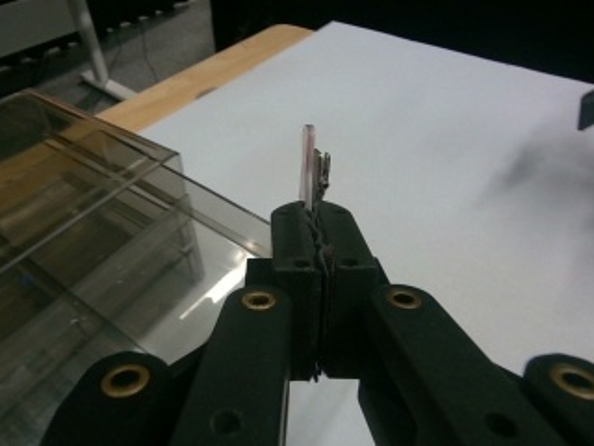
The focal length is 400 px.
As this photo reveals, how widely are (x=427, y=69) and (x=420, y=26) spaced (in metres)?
0.40

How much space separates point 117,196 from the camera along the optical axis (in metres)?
0.18

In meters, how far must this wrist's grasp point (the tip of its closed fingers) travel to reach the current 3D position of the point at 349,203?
0.22

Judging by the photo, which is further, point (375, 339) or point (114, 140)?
point (114, 140)

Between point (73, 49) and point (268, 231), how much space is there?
2.27 m

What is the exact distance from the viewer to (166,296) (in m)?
0.24

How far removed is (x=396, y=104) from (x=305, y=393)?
0.33m

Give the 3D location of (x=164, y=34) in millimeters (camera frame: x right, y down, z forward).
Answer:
(-725, -1028, 2143)

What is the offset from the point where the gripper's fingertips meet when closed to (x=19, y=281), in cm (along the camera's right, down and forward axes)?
(-11.3, 1.6, 4.0)

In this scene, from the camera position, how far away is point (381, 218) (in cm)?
32.2

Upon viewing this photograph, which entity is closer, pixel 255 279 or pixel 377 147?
pixel 255 279

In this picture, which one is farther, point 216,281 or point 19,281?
point 216,281

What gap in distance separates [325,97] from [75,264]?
346mm

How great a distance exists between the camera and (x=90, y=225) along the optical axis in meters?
0.17

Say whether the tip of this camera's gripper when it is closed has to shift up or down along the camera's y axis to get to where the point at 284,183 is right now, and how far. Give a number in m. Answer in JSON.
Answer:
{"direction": "up", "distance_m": 0.042}

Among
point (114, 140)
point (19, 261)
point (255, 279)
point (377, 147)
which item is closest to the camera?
point (255, 279)

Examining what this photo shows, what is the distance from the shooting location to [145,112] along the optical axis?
0.46 m

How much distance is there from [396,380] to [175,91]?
1.631 ft

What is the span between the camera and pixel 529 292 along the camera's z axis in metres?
0.28

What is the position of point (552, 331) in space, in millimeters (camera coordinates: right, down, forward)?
(157, 67, 258)

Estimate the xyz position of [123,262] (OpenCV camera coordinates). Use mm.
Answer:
(-80, 18, 179)

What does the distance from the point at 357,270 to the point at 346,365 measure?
0.067ft

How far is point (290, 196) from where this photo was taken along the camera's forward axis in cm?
33.6

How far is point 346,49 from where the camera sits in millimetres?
539

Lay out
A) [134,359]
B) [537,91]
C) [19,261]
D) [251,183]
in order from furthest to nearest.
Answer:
[537,91], [251,183], [19,261], [134,359]

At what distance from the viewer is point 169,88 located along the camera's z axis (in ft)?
1.63

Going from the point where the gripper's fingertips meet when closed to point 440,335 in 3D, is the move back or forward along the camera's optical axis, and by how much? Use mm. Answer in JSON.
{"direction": "back", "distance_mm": 49}
